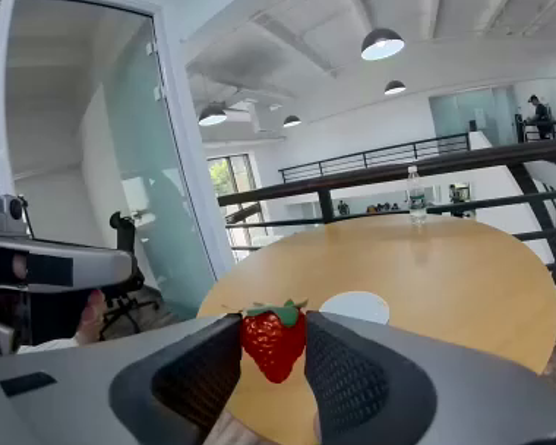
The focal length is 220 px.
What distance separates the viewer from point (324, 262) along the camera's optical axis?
2.437 ft

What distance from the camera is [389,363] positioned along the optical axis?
0.193ft

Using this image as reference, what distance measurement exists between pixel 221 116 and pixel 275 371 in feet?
14.774

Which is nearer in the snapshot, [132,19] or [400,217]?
[400,217]

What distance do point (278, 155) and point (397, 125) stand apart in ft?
14.284

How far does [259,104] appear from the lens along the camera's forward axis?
4.959 m

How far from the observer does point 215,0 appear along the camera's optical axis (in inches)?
40.26

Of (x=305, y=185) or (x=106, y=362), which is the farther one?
(x=305, y=185)

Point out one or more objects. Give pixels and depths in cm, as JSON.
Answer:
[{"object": "plate", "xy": [354, 305], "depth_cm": 48.4}, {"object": "red strawberry", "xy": [275, 343], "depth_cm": 10.3}]

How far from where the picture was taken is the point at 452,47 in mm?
4255

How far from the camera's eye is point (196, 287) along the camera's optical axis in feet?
5.626

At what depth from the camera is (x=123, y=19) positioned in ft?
3.858

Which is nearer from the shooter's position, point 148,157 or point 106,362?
point 106,362

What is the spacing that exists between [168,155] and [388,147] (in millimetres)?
7114

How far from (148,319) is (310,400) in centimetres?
240.3

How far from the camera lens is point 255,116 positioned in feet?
16.062

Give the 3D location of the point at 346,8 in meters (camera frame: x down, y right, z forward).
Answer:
(-4.268, 1.405, 3.125)

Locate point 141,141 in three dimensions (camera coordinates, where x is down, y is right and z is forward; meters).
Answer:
(-0.654, -1.135, 1.558)
